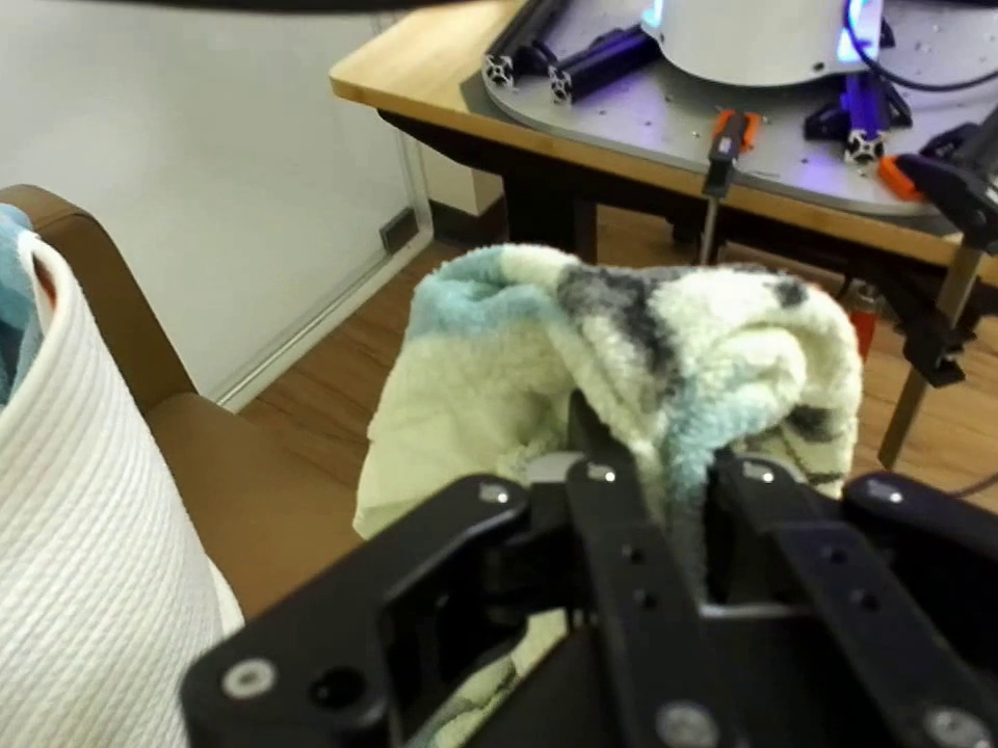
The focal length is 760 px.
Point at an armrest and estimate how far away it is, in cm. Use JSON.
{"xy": [146, 356], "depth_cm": 79.0}
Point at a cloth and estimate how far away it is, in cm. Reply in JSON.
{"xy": [709, 359], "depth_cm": 14.0}
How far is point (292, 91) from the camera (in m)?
1.375
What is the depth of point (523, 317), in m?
0.155
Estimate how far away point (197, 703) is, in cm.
7.9
